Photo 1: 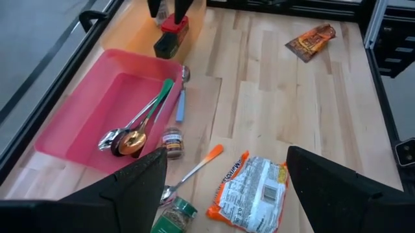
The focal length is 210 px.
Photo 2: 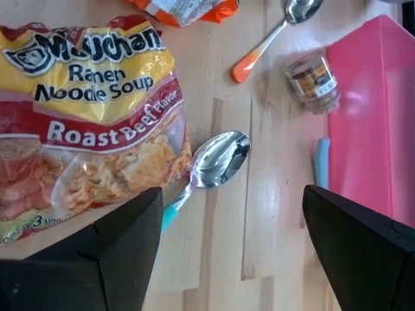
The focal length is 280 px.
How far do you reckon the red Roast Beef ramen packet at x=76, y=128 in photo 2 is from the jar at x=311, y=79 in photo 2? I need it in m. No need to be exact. 0.22 metres
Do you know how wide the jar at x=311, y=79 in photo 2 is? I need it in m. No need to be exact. 0.04 metres
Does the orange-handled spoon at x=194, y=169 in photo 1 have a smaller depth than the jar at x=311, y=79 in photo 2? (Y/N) N
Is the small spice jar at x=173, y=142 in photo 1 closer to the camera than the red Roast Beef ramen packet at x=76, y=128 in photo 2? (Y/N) N
